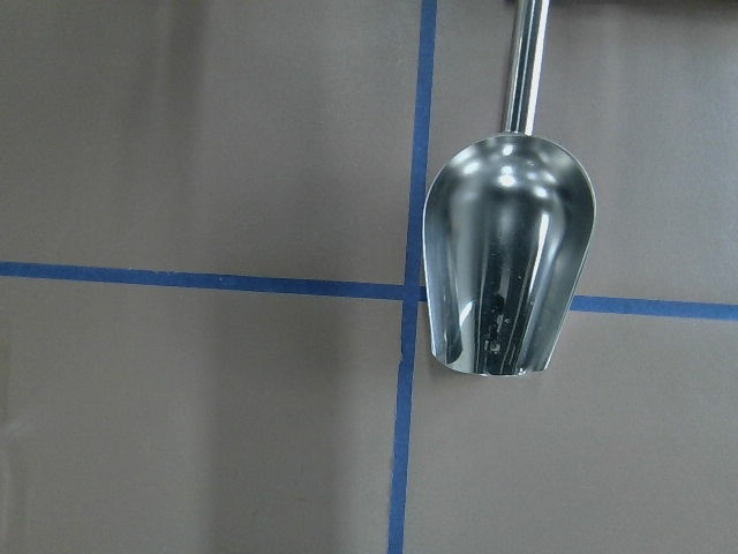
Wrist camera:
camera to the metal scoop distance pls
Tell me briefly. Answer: The depth of the metal scoop is 31.8 centimetres.
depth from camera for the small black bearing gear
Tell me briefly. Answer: I can't spot any small black bearing gear.
